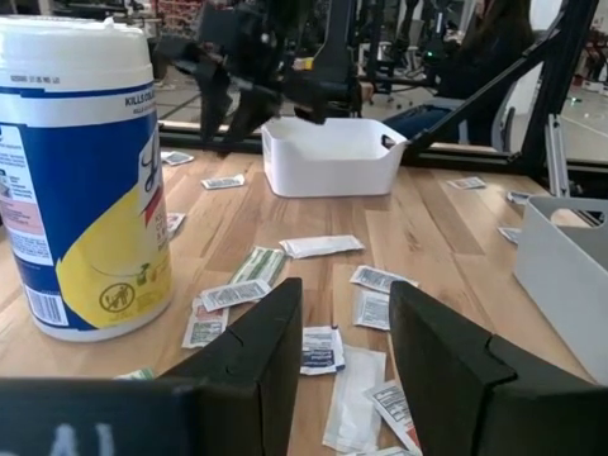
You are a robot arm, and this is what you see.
Q: How far forward until the jaws are level with the tub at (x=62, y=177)? Reply in plain English.
A: Only counting the approach direction, the tub is forward of the fingertip plane by 14.6 centimetres.
Q: how far up or down should you move the gripper, in its own frame, to line up on the tub? Reply in plain English.
A: According to the wrist camera, the tub sits relative to the claw's center line at 0.2 centimetres up.
Q: what sideways move puts the gripper in line with the tub? Reply in plain English.
A: The left-right offset of the tub with respect to the end effector is 16.6 centimetres to the left.
Q: Estimate the sideways and vertical offset of the packets from the gripper's line of sight. Reply in plain English.
A: Depth aside, aligning with the packets needs a move of 0.8 centimetres to the left and 13.7 centimetres down.
Q: How far ahead of your fingertips is the packets, counting only the way the gripper faces? Reply in plain English.
A: Measured along the approach axis, the fingertips are short of the packets by 17.0 centimetres.
